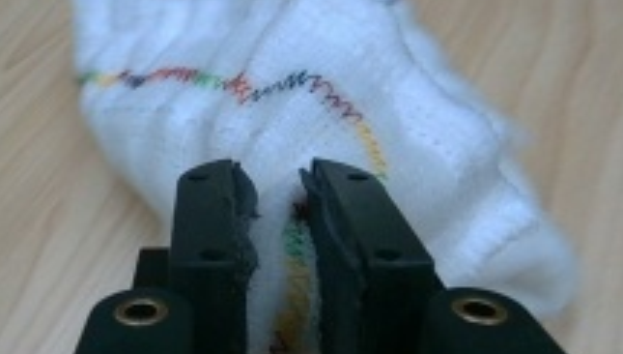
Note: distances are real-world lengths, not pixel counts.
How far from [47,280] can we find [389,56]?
0.123 m

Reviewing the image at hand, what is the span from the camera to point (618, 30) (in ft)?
0.779

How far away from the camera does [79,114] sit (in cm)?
22.3

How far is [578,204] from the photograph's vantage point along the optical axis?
0.195 metres

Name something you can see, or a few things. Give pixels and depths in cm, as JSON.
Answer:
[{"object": "cloth", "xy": [311, 132], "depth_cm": 11.7}]

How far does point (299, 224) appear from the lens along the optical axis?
107mm

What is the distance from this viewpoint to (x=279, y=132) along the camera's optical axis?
4.54 inches

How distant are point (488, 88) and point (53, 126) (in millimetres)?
152

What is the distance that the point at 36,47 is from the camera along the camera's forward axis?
244mm

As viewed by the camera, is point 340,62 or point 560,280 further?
point 560,280

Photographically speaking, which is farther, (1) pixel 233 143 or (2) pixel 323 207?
(1) pixel 233 143

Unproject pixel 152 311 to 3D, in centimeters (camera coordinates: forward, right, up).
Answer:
(7.2, -1.9, -1.6)

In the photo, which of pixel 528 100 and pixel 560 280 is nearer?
pixel 560 280

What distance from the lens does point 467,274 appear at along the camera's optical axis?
139 mm

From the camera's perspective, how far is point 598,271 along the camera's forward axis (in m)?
0.182

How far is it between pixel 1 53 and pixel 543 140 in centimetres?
20.3

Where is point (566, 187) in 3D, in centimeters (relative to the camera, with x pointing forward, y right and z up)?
(19.9, 7.5, -0.4)

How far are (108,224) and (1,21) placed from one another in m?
0.119
